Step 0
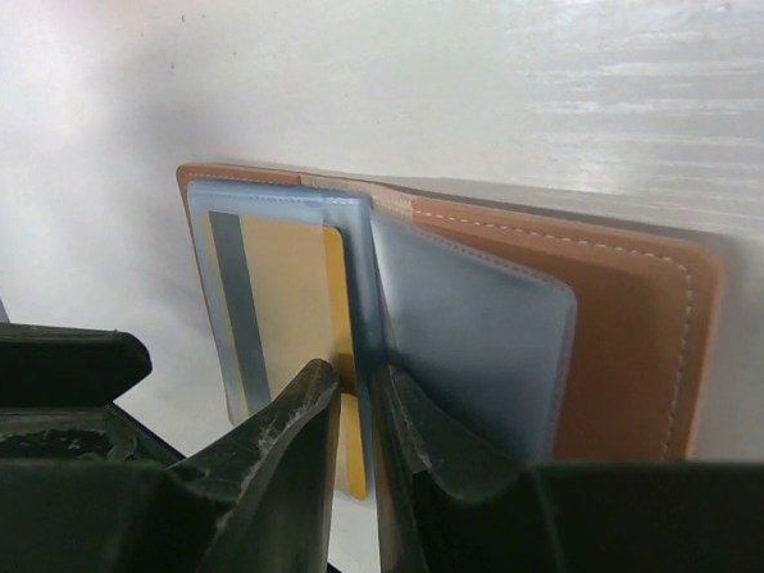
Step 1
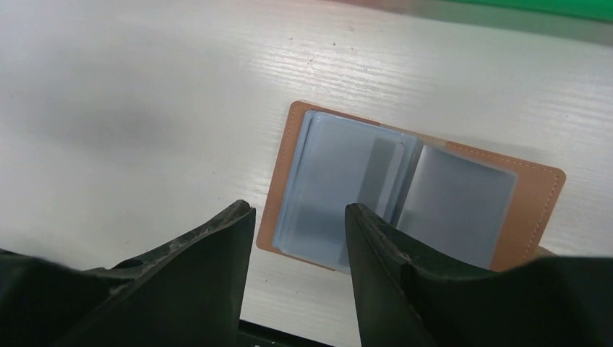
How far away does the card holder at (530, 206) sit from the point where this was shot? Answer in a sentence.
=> Measured from the camera, the card holder at (530, 206) is 7.4 inches away.
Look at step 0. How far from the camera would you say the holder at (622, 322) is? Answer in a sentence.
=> The camera sees the holder at (622, 322) at a depth of 3.7 inches.
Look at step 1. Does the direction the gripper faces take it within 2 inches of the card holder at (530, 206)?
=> no
